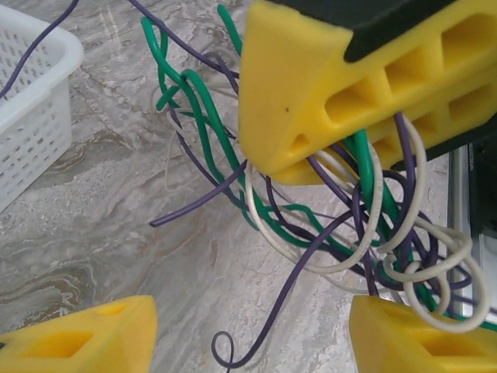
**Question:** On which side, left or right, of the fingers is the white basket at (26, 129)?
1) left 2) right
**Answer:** 1

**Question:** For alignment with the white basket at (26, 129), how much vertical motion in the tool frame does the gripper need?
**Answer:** Up: 1.2 centimeters

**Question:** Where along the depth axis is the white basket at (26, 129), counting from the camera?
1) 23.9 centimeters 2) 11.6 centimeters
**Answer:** 1

